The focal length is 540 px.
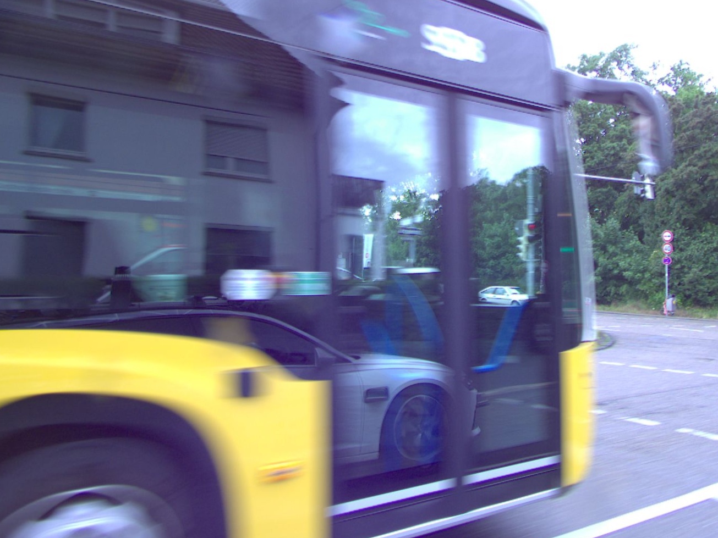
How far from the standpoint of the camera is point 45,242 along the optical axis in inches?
70.3

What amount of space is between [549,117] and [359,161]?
6.04 ft

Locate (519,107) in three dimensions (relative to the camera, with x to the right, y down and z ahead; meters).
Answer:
(0.86, -0.83, 2.88)

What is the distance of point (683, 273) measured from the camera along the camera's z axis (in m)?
31.0

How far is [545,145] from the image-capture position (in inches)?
122

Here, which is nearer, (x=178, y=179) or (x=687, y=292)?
(x=178, y=179)

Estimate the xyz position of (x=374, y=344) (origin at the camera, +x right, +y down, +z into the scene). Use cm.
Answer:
(10, 46, 346)

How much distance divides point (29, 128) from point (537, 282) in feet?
7.73

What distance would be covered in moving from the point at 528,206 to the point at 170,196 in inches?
94.0

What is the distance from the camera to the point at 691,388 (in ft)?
24.0

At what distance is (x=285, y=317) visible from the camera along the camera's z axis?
2.16m

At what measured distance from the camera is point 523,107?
2.80 meters

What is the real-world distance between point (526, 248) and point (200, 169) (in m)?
2.41

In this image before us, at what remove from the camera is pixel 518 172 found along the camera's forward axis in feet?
9.55

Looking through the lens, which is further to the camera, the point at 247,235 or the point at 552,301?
the point at 552,301

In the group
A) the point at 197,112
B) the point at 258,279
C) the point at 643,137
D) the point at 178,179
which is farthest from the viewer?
the point at 178,179

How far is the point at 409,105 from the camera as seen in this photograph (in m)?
2.50

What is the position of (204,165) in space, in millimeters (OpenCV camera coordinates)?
(-1086, -708, 3892)

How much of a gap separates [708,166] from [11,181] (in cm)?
3806

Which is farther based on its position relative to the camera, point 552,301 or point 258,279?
point 552,301

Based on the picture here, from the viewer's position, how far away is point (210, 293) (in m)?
2.00

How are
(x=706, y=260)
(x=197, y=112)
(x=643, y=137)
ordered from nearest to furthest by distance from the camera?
(x=197, y=112) < (x=643, y=137) < (x=706, y=260)

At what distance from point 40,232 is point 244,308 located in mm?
702
